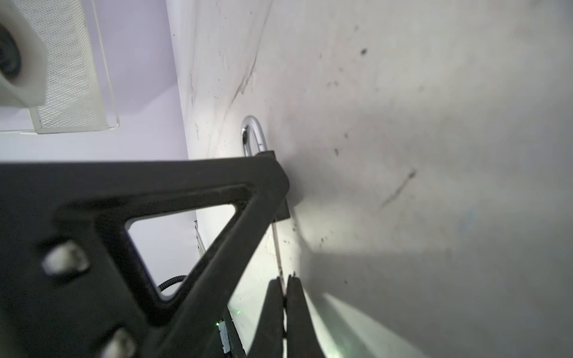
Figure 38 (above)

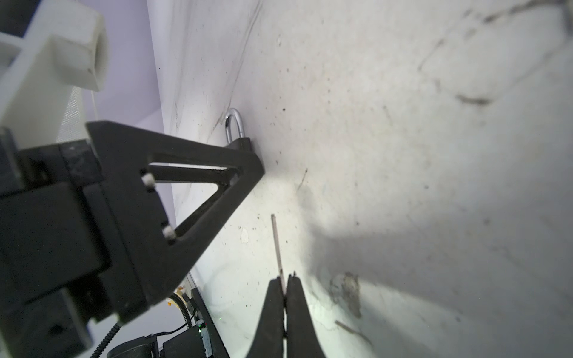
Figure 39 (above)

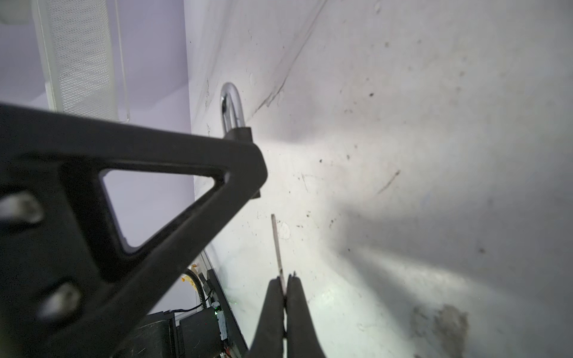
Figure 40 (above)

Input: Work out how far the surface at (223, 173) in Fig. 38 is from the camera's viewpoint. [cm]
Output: 6.7 cm
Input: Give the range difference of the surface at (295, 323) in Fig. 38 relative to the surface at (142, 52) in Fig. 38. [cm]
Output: -36.3 cm
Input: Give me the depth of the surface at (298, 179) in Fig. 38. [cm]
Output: 9.0 cm
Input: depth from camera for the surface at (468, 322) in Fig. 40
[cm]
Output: 6.5 cm
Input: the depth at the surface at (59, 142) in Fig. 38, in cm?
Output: 38.9 cm
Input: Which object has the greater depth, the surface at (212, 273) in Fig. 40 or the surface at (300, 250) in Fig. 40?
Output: The surface at (212, 273) in Fig. 40
